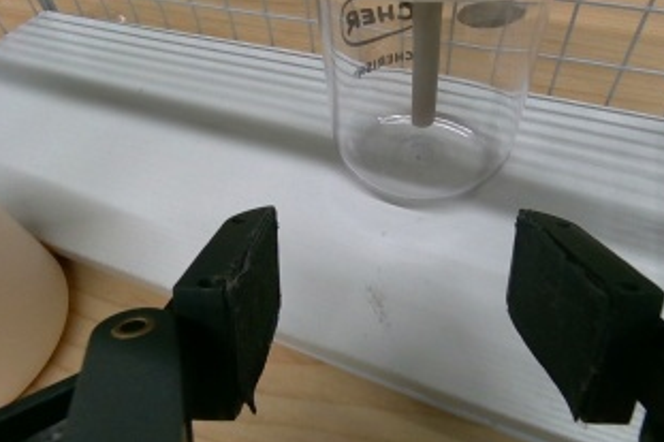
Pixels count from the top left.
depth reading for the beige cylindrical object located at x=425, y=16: 11.9 centimetres
